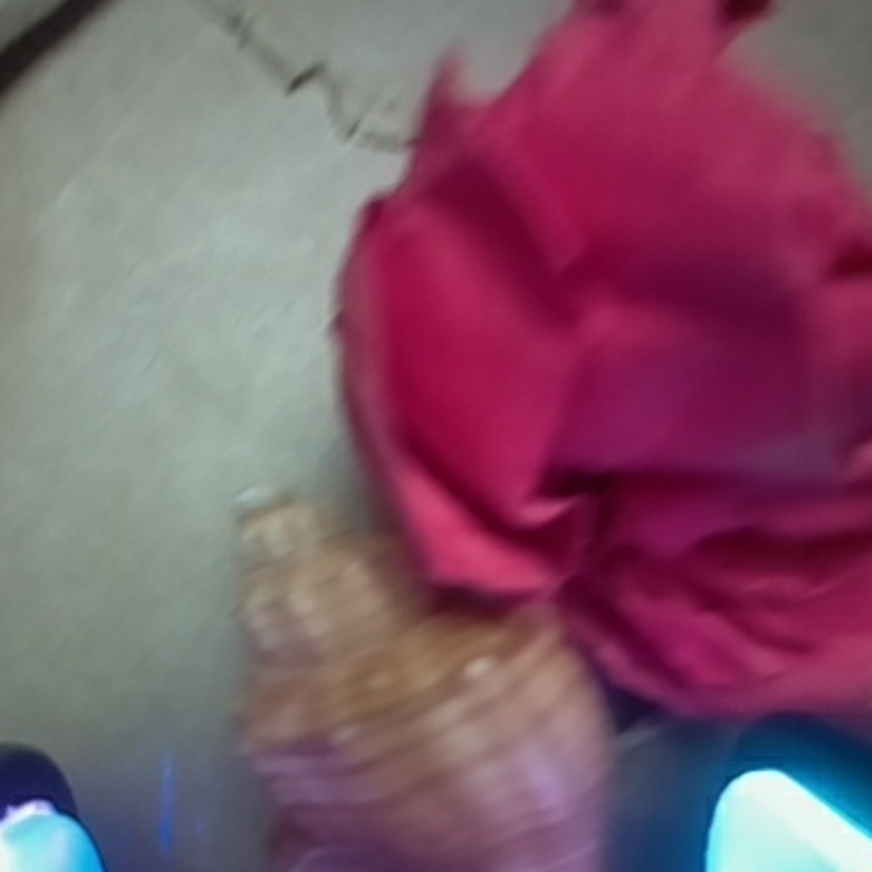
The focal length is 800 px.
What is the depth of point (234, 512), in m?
0.09
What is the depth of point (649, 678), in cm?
6.7
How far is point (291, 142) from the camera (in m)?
0.09
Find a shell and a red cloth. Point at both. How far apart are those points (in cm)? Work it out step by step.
Shell: at (433, 741), depth ≈ 5.7 cm
Red cloth: at (664, 392), depth ≈ 4.4 cm
Offset across the image ≈ 2.6 cm
Depth offset = 5.7 - 4.4 = 1.3 cm
Straight-line distance = sqrt(offset across the image^2 + depth offset^2) = sqrt(2.6^2 + 1.3^2) = 2.9 cm
